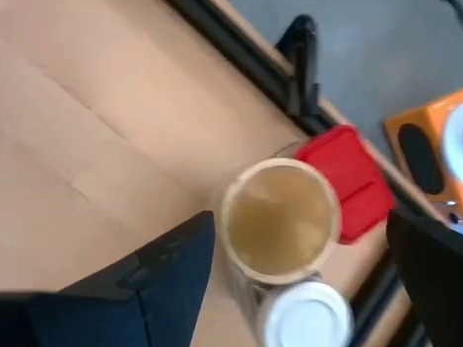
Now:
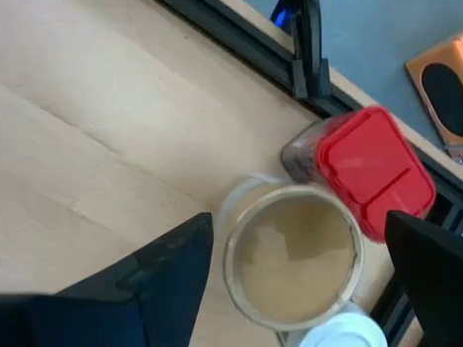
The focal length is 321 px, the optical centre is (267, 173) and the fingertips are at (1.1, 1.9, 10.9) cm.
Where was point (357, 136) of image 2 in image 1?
[332, 147]
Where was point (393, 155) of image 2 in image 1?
[360, 168]
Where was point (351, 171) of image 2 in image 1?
[327, 173]
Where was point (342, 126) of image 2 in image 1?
[321, 137]
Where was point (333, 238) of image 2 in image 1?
[313, 213]
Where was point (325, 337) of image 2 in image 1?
[295, 301]
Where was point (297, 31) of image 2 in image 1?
[297, 59]
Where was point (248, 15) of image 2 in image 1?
[257, 39]
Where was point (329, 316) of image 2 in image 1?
[299, 280]
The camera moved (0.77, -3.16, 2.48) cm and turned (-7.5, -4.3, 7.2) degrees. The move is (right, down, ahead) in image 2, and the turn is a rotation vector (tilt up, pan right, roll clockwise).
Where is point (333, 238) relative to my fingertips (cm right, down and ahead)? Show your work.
Same point in image 1: (313, 213)
Lens distortion: small
With the camera's turn undone = (313, 213) rotated by (7.5, 4.3, -7.2) degrees = (340, 163)
Disparity in y = 163 - 238 = -75 px
Pixels from centre = 163 - 173 = -10 px
Depth = (focal length * move down - pixels from centre * move ahead) / disparity = (321 * (-3.16) - (-10) * 2.48) / (-75) = (-1014.36 - (-24.8)) / (-75) = -989.56 / (-75) = 13.2 cm
Right of the camera = (x - centre x) * depth / focal length = (333 - 267) * 13.2 / 321 = 2.7 cm
Down from the camera = (y - centre y) * depth / focal length = (238 - 173) * 13.2 / 321 = 2.7 cm
Offset = (right, down, depth) - fingertips = (2.7, 2.7, 13.2) - (1.1, 1.9, 10.9) = (1.6, 0.8, 2.3) cm
Would closing now pinch that exact spot? no
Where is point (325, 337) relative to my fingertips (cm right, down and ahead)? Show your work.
Same point in image 1: (295, 301)
Lens distortion: small
With the camera's turn undone = (295, 301) rotated by (7.5, 4.3, -7.2) degrees = (331, 250)
Disparity in y = 250 - 337 = -87 px
Pixels from centre = 250 - 173 = 77 px
Depth = (focal length * move down - pixels from centre * move ahead) / disparity = (321 * (-3.16) - 77 * 2.48) / (-87) = (-1014.36 - 190.96) / (-87) = -1205.32 / (-87) = 13.9 cm
Right of the camera = (x - centre x) * depth / focal length = (325 - 267) * 13.9 / 321 = 2.5 cm
Down from the camera = (y - centre y) * depth / focal length = (337 - 173) * 13.9 / 321 = 7.1 cm
Offset = (right, down, depth) - fingertips = (2.5, 7.1, 13.9) - (1.1, 1.9, 10.9) = (1.4, 5.2, 3.0) cm
Would closing now pinch that exact spot? no
